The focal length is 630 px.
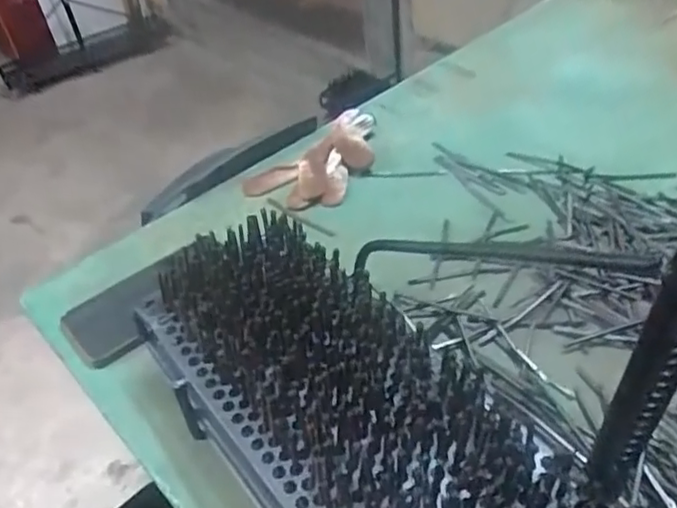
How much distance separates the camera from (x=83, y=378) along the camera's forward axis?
53.4 cm

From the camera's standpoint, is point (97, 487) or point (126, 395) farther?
point (97, 487)

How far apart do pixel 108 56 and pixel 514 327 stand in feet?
7.831

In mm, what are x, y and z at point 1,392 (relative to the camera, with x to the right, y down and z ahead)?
(-684, 281, 1269)

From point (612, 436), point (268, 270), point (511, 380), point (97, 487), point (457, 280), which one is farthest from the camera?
point (97, 487)

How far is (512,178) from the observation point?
684 mm

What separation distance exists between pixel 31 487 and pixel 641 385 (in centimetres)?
117.4

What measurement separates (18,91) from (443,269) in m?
2.261

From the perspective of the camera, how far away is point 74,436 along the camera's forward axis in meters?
1.161

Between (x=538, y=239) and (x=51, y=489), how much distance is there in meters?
0.992

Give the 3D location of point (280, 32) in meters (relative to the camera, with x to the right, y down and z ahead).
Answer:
(-0.180, -0.688, 1.943)

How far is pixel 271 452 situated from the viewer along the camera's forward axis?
37.2 centimetres

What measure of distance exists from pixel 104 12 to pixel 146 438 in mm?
2350

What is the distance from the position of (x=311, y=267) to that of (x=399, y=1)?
41.20 inches

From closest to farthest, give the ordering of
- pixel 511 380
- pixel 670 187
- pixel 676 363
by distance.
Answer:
1. pixel 676 363
2. pixel 511 380
3. pixel 670 187

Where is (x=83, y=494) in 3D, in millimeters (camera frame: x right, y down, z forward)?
(-456, 430, 1119)

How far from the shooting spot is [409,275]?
0.589 meters

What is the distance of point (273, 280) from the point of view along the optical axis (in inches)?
16.79

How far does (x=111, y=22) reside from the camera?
2.443 meters

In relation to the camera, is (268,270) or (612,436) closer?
(612,436)

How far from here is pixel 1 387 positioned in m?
1.278

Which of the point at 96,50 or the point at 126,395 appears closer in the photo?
the point at 126,395

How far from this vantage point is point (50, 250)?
1.712m
